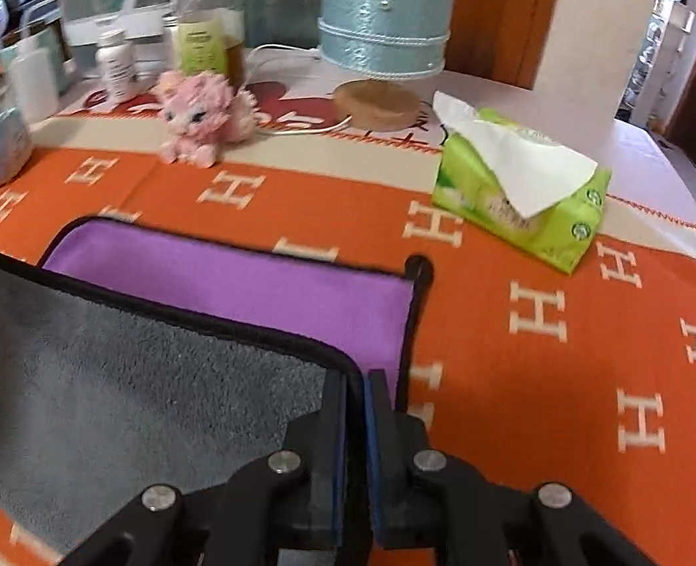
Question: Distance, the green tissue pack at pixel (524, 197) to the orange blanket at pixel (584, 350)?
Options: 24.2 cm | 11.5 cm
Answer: 11.5 cm

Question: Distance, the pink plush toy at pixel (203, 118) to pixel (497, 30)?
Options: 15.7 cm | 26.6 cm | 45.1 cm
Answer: 45.1 cm

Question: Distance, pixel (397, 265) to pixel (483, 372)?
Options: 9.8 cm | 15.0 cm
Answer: 9.8 cm

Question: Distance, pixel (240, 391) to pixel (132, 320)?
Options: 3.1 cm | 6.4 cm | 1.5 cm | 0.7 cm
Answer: 6.4 cm

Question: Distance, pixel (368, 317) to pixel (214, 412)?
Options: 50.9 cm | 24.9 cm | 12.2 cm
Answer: 12.2 cm

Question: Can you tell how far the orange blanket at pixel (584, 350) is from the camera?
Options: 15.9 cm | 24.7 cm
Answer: 24.7 cm

